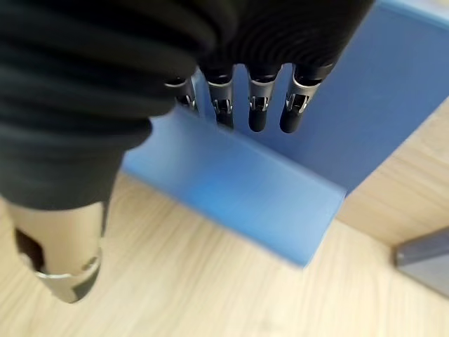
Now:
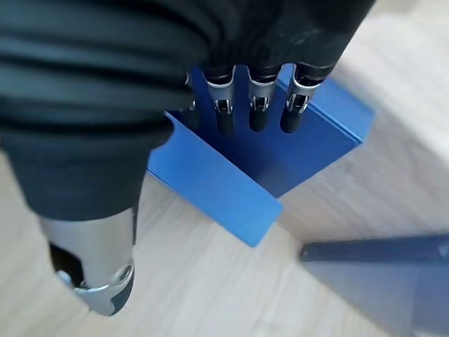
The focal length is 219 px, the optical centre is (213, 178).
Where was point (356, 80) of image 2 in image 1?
out of view
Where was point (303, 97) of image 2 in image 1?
on the gripper
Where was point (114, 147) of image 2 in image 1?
on the gripper
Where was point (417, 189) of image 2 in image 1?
out of view
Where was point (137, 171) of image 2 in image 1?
on the gripper
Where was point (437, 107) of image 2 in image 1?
out of view
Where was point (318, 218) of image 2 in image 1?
[414, 203]
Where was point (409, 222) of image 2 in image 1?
out of view
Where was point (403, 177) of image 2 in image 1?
out of view
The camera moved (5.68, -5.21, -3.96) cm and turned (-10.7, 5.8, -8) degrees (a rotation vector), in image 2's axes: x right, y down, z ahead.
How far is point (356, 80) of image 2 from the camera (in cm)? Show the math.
Same point in image 1: out of view, so can't triangulate
Depth by eye ≈ 17.9 cm
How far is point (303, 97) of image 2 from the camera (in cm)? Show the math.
Same point in image 1: it moves with the camera, so can't triangulate
Depth by eye ≈ 12.3 cm
